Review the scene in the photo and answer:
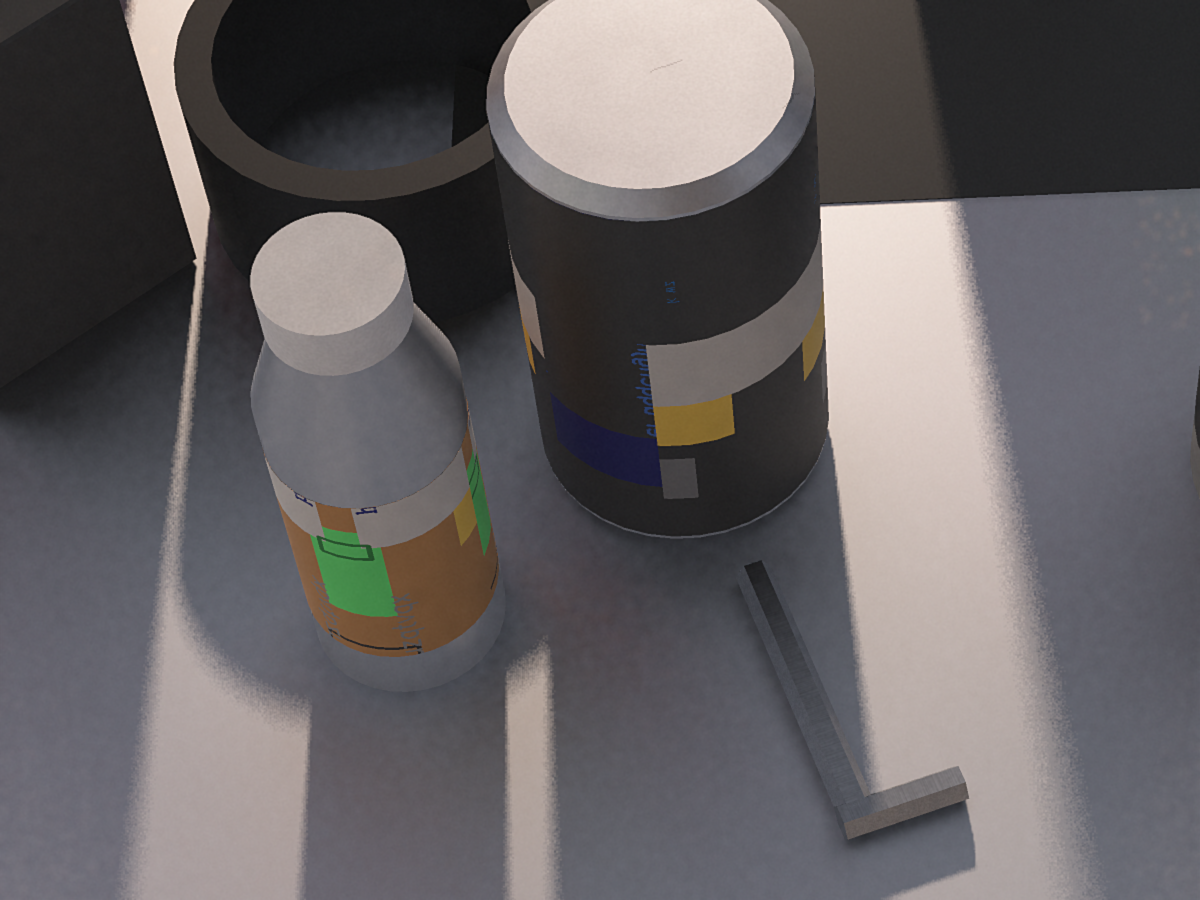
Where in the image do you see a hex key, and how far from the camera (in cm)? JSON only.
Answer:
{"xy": [826, 726], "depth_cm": 68.3}

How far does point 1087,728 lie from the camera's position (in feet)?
2.251

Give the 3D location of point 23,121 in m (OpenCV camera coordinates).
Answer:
(-0.127, -0.072, 0.709)

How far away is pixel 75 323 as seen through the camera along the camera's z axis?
765mm

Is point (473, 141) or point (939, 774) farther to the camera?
point (473, 141)

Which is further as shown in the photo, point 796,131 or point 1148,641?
point 1148,641

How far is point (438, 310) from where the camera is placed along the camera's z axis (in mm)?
759

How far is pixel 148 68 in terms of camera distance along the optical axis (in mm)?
817

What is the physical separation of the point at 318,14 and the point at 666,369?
0.175 m

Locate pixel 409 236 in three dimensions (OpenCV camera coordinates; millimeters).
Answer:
(-44, -49, 735)

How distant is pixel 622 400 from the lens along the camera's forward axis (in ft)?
2.221

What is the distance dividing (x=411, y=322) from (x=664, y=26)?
81 millimetres

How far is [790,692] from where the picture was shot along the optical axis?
2.268 ft

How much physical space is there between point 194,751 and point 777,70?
0.198m

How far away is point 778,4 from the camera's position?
811 mm

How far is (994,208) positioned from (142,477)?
0.212 meters

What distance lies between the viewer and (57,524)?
739mm

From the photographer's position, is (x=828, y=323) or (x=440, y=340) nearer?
(x=440, y=340)
